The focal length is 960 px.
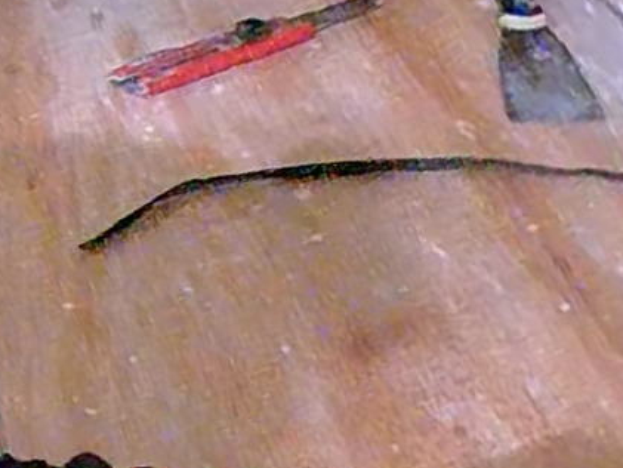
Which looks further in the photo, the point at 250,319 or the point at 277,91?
the point at 277,91

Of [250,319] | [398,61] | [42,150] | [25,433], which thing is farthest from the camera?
[398,61]

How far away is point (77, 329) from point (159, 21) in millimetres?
246

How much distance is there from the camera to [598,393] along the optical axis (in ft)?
1.57

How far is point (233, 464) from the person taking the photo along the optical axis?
43.3cm

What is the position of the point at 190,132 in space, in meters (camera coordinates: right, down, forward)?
(-0.072, -0.060, 0.567)

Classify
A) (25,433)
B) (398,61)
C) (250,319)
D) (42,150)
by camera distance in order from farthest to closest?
1. (398,61)
2. (42,150)
3. (250,319)
4. (25,433)

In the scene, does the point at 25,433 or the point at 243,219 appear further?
the point at 243,219

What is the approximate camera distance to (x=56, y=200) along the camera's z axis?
53.2 cm

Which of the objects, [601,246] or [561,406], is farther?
[601,246]

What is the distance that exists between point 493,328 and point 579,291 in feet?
0.18

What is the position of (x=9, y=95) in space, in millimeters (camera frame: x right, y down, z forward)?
(-187, -86, 583)

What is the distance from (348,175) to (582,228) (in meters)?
0.13

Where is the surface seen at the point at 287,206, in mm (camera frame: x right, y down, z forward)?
(-14, -15, 538)

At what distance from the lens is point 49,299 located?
0.48 meters

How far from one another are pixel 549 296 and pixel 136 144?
247 millimetres

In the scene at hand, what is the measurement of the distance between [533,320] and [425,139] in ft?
0.43

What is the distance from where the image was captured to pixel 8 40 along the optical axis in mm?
617

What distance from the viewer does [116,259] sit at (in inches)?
19.75

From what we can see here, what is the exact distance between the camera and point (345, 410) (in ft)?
1.51

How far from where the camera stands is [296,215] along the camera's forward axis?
53.4cm

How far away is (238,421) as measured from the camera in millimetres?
450

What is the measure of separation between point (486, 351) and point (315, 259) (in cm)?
9.9
